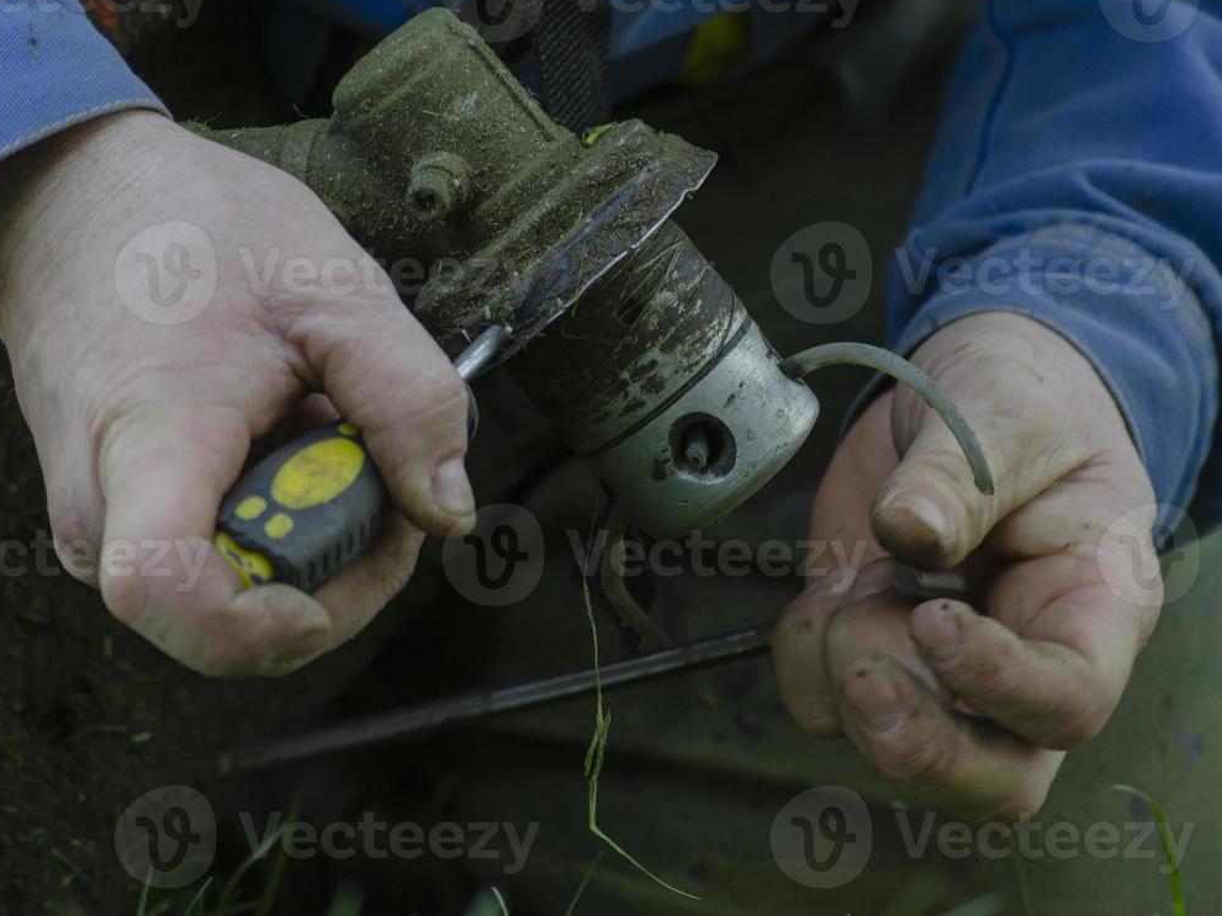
The depth at the curved nylon cord @ 899,376 is 29.9 inches.
To grasp the screwdriver, the gripper must open about 1.3 inches.
The depth at the screwdriver is 25.1 inches.
